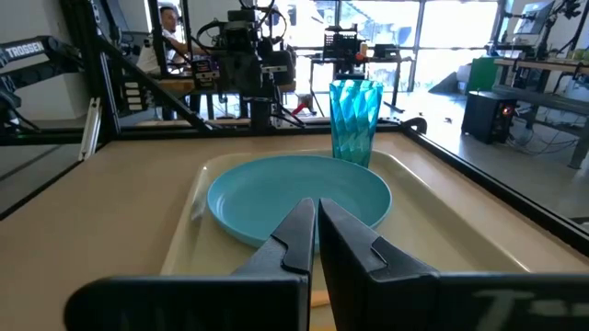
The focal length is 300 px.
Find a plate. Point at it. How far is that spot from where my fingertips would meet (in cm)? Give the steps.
Where the fingertips would meet: pixel (321, 217), depth ≈ 10.9 cm
Plate: pixel (256, 192), depth ≈ 47.5 cm
Ahead = object depth - fingertip depth = 47.5 - 10.9 = 36.6 cm
Right of the fingertips ≈ -6.7 cm
Down from the fingertips ≈ 2.3 cm
Distance = √(ahead² + right² + down²) = √(36.6² + (-6.7)² + 2.3²) = 37.3 cm
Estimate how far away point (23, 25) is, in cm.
323.6
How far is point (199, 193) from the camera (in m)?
0.451
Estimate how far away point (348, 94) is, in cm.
50.6
